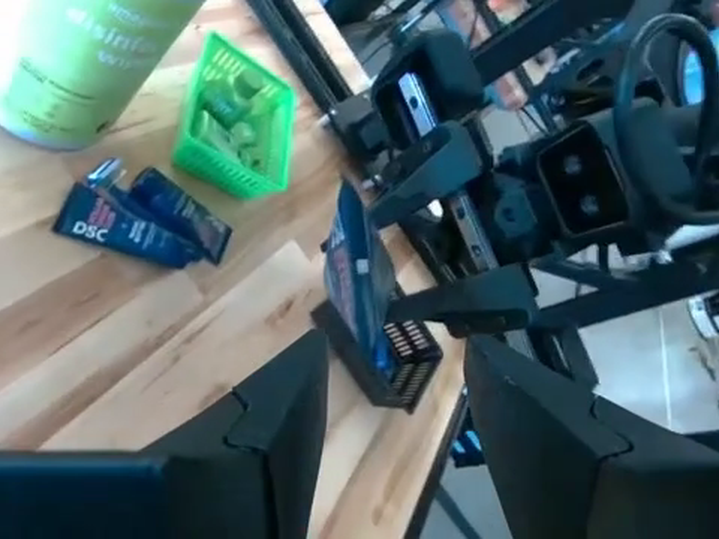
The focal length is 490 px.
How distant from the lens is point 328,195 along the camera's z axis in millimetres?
632

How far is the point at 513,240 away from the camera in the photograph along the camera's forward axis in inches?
9.28

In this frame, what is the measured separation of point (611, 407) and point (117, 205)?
0.407 metres

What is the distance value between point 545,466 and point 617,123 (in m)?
0.172

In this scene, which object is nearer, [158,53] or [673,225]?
[673,225]

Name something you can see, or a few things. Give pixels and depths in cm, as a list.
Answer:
- tall pale-green canister (71,68): 31.3 cm
- black basket (402,358): 60.1 cm
- green basket (235,122): 47.2 cm

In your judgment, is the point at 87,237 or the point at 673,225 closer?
the point at 673,225

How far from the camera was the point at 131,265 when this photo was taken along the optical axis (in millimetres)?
399

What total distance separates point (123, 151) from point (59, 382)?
0.212m

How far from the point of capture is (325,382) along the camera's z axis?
3.86 inches

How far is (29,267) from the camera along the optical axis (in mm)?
342

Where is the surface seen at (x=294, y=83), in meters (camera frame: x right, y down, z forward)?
(-0.090, -0.256, 0.665)

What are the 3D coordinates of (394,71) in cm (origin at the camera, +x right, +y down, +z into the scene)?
(1.8, -10.0, 24.6)

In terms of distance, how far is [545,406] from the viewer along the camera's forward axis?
0.227ft

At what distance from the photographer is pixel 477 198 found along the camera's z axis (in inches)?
9.58

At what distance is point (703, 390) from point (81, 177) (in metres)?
5.890

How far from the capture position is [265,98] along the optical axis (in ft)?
1.824
